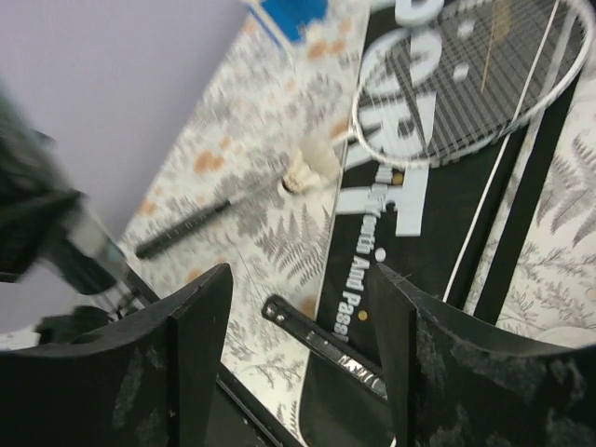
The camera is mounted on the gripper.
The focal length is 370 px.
Input: Suppose the white feather shuttlecock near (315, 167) is to be moved into the white-framed racket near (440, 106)'s column of the photo. Is the needed shift toward the left?
Output: no
Input: To crop away whatever lies beyond the white feather shuttlecock, on the side opposite the white-framed racket, which edge of the image would you trim, right or left?
Output: left
